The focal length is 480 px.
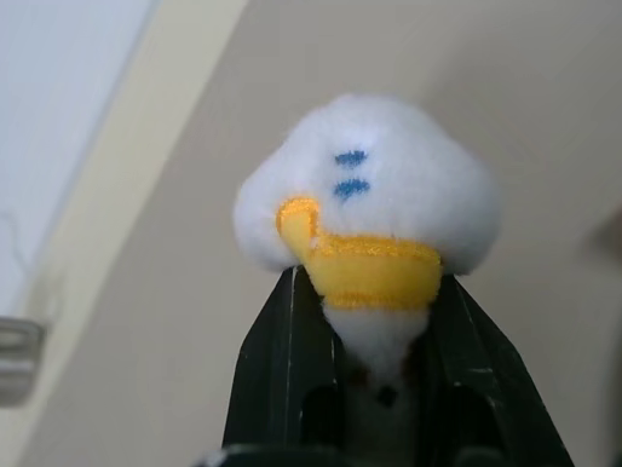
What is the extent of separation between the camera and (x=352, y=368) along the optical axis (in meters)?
0.067

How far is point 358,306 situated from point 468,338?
17 mm

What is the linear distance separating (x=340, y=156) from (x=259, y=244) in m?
0.023

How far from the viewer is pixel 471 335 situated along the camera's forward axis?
0.068 m

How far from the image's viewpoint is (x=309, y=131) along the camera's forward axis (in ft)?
0.276

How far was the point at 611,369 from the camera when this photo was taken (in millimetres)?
107

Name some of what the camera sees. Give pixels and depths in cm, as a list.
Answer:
- small white plush charm [367, 200]: 6.9 cm

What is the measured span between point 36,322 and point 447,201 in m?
0.486

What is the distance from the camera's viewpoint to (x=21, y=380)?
41.3 centimetres

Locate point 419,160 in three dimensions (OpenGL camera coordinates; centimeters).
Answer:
(1.7, 1.1, -7.2)

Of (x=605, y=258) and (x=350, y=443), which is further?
(x=605, y=258)

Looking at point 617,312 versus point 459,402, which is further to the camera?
point 617,312

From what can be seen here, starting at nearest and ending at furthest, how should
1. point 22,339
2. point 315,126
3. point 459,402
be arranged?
point 459,402 → point 315,126 → point 22,339

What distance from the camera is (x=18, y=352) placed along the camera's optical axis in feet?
1.351

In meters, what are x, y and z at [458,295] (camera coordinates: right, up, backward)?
(0.024, -0.010, -0.076)

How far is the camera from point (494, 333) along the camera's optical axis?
0.231 feet

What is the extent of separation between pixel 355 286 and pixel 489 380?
2.1 cm

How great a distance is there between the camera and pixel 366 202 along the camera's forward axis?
6.8 centimetres
